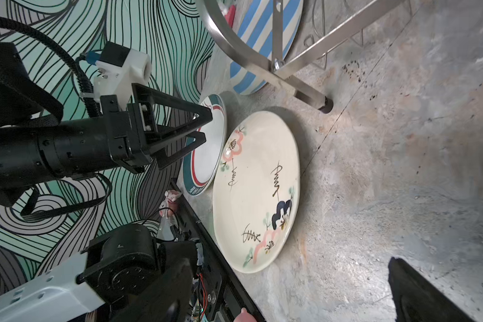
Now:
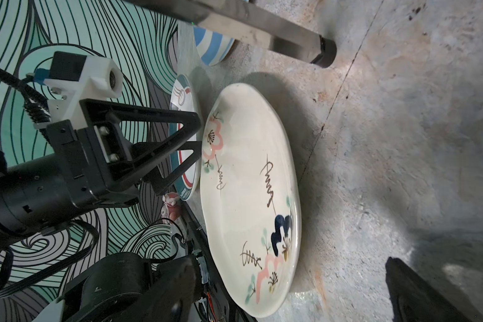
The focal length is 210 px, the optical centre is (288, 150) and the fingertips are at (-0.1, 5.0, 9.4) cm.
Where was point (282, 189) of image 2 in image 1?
[287, 183]
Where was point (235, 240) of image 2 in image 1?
[239, 224]
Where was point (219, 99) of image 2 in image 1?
[247, 119]
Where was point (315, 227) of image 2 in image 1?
[305, 209]
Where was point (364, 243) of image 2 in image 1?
[335, 216]
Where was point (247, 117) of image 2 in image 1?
[266, 133]
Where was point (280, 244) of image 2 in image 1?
[279, 221]
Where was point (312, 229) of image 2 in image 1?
[303, 210]
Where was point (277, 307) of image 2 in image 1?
[269, 263]
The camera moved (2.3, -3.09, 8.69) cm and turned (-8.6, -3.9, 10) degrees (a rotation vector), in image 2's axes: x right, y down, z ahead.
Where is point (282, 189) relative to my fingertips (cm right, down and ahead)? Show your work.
In image 1: (287, 183)
Lens distortion: small
Corrected for the turn = (287, 183) rotated by (8.6, 3.9, -10) degrees = (304, 150)
Parallax in y = 150 - 189 = -39 px
Pixels from centre = 150 - 150 = 0 px
Depth = (focal length * move down - pixels from centre * move ahead) / parallax = (210 * (-3.09) - 0 * 8.69) / (-39) = (-648.9 - 0) / (-39) = -648.9 / (-39) = 16.6 cm
Right of the camera ≈ -0.5 cm
Down from the camera ≈ 2.9 cm
Offset = (right, down, depth) - fingertips = (-0.5, 2.9, 16.6) - (-0.1, 5.0, 9.4) = (-0.4, -2.1, 7.2) cm
If I closed now, would that point be between the fingertips? no
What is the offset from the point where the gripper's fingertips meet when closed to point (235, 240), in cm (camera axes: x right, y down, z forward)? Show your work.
In image 1: (239, 224)
Lens distortion: small
Corrected for the turn = (239, 224) rotated by (8.6, 3.9, -10) degrees = (266, 195)
Parallax in y = 195 - 240 = -45 px
Pixels from centre = 195 - 150 = 45 px
Depth = (focal length * move down - pixels from centre * move ahead) / parallax = (210 * (-3.09) - 45 * 8.69) / (-45) = (-648.9 - 391.05) / (-45) = -1039.95 / (-45) = 23.1 cm
Right of the camera ≈ -5.9 cm
Down from the camera ≈ 9.3 cm
Offset = (right, down, depth) - fingertips = (-5.9, 9.3, 23.1) - (-0.1, 5.0, 9.4) = (-5.8, 4.3, 13.7) cm
If I closed now, would that point be between the fingertips? no
